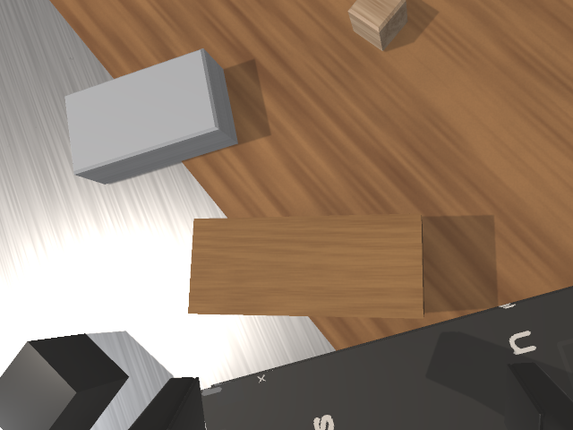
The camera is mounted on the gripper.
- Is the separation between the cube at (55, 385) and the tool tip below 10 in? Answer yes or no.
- Yes
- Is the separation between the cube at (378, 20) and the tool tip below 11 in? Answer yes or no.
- Yes
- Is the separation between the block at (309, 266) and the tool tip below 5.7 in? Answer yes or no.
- Yes
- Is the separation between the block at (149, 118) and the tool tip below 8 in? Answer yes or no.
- Yes
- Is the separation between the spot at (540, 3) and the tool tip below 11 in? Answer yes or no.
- Yes
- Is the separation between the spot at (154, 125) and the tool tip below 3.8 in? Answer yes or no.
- No
